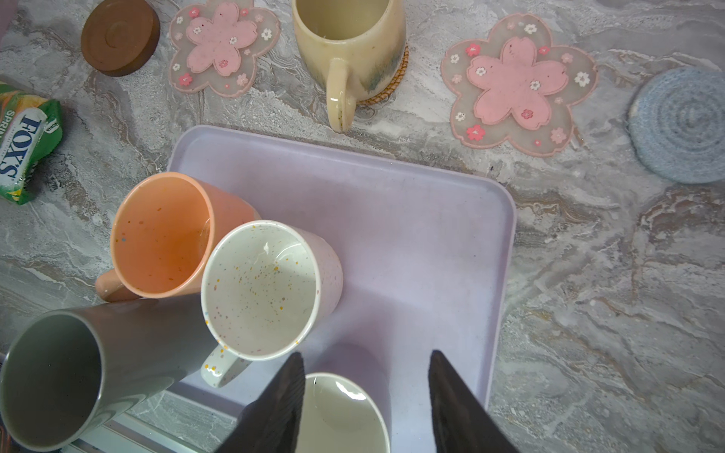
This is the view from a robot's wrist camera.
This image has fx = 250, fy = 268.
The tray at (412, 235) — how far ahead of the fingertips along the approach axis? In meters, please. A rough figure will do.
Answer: 0.17 m
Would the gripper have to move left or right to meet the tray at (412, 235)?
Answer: Right
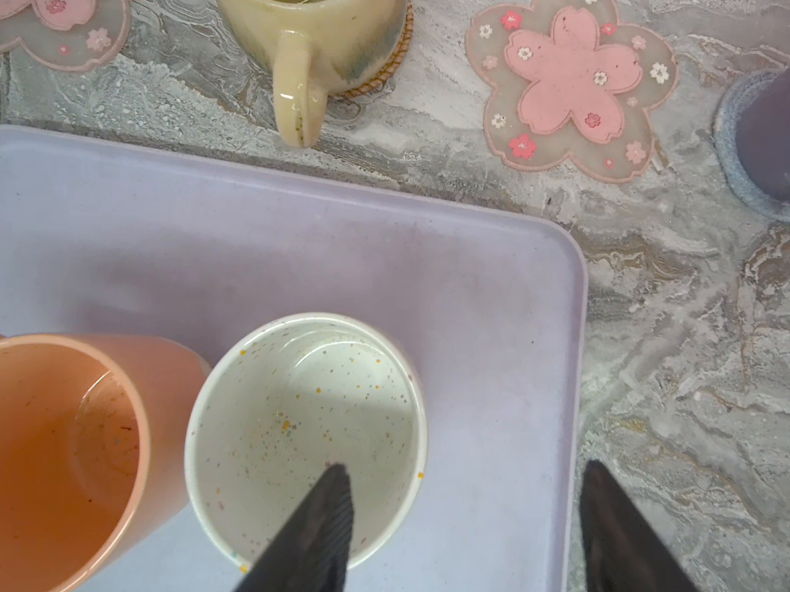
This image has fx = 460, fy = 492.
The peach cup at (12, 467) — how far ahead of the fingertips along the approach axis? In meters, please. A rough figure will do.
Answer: 0.07 m
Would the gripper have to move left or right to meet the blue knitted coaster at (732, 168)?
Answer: Right
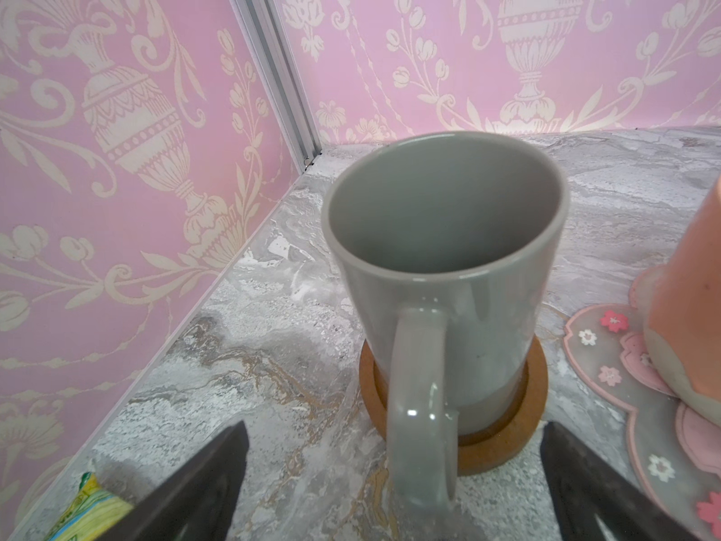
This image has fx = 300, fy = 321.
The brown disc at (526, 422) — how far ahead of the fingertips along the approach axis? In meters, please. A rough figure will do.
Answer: 0.04 m
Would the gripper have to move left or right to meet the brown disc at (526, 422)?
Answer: Right
